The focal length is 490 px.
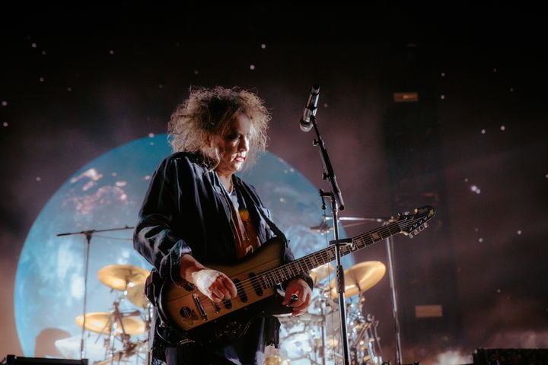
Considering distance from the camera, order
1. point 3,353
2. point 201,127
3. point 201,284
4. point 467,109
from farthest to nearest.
point 467,109, point 3,353, point 201,127, point 201,284

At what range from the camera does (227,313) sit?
2135 millimetres

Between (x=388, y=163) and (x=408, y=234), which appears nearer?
(x=408, y=234)

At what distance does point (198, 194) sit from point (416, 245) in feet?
18.5

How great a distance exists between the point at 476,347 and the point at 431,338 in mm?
638

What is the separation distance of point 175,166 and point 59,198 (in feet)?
16.9

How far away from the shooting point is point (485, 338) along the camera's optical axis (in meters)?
7.00

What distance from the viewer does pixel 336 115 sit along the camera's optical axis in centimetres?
745

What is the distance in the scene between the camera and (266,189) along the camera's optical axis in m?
7.11

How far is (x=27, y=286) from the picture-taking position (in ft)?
21.6

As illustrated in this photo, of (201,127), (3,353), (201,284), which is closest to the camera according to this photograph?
(201,284)

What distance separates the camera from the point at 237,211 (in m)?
2.53

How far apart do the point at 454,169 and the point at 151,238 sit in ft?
20.8

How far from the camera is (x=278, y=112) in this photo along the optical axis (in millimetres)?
7344

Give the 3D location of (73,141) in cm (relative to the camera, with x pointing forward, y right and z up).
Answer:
(696, -287, 58)

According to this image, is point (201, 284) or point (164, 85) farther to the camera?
point (164, 85)

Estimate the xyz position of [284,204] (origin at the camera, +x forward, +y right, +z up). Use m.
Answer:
(7.10, 0.15, -0.33)

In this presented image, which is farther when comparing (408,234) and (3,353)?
(3,353)

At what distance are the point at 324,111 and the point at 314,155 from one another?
70cm

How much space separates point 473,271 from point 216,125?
5.82m

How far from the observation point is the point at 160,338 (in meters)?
2.06

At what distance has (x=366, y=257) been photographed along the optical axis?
7.27 m

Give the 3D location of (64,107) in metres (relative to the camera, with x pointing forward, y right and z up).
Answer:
(7.00, -3.01, 1.08)
